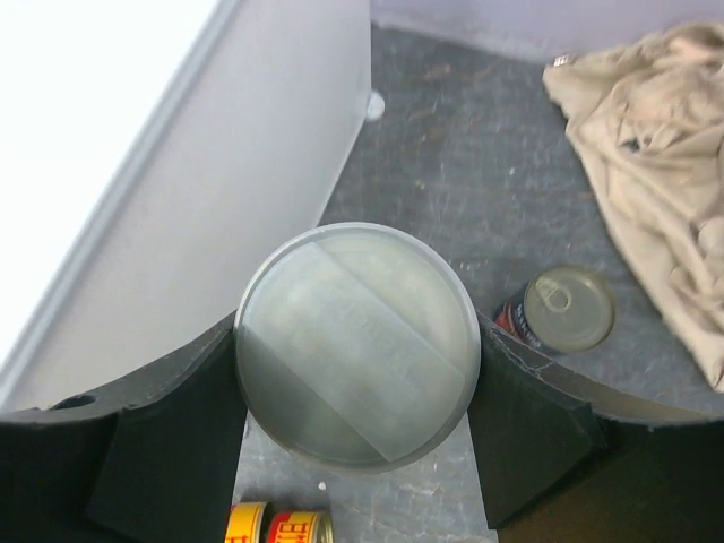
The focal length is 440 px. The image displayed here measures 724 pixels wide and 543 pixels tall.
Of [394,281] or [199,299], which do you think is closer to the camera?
[394,281]

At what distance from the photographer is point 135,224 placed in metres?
0.197

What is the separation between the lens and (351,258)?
11.7 centimetres

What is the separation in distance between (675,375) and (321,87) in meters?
0.444

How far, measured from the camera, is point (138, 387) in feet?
0.273

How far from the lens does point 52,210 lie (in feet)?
0.577

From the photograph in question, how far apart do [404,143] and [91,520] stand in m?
0.516

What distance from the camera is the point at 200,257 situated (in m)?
0.265

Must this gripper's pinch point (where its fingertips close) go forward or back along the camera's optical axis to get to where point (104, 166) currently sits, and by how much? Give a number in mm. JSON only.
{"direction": "forward", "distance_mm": 31}

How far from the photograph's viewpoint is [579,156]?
1.681 feet

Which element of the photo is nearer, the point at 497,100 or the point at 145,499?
the point at 145,499

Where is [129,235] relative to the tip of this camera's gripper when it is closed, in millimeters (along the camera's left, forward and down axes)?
(102, 46, -33)

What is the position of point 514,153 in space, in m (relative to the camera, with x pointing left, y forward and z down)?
(-0.181, 0.522, -0.142)

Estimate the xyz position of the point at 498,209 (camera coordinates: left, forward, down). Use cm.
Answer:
(-15.6, 50.3, -7.2)

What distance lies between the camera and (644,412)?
0.218 ft

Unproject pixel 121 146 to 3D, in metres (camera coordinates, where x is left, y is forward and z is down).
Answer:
(0.100, 0.183, -0.053)

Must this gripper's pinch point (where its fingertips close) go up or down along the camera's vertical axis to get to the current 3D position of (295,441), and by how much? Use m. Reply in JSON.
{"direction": "down", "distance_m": 0.028}

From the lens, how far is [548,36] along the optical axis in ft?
1.739

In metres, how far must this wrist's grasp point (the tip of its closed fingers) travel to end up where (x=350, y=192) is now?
0.382

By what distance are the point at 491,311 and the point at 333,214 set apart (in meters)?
0.206

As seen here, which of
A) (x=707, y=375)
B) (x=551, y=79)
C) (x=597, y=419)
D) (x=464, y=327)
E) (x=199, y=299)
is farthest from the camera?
(x=551, y=79)

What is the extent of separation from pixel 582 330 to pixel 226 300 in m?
0.281

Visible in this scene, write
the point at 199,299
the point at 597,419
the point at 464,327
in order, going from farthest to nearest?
the point at 199,299, the point at 464,327, the point at 597,419

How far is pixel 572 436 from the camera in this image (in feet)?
0.217

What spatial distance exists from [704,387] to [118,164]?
54.1 cm

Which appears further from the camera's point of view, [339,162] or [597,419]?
[339,162]

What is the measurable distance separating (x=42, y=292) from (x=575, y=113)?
1.811ft
